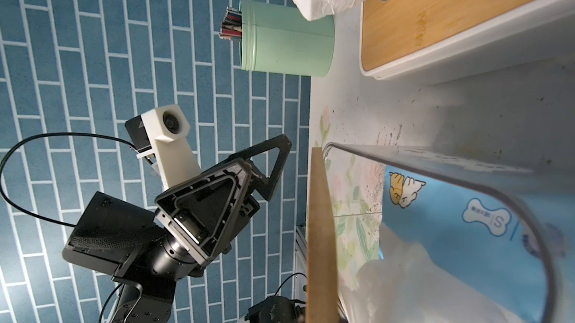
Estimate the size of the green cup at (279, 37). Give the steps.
Actual span ≈ 15.3 cm
Endpoints: (242, 34), (333, 43)
Apparent span = √((333 − 242)² + (43 − 34)²) = 91 px
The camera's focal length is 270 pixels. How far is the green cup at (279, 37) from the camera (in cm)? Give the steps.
Distance from the camera = focal length × actual span / apparent span = 270 × 15.3 / 91 = 45.4 cm
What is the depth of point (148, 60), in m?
0.562
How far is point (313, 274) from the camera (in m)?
0.083
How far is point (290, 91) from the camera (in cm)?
67.3
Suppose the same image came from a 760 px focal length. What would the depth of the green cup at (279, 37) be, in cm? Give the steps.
Distance from the camera = focal length × actual span / apparent span = 760 × 15.3 / 91 = 127.8 cm
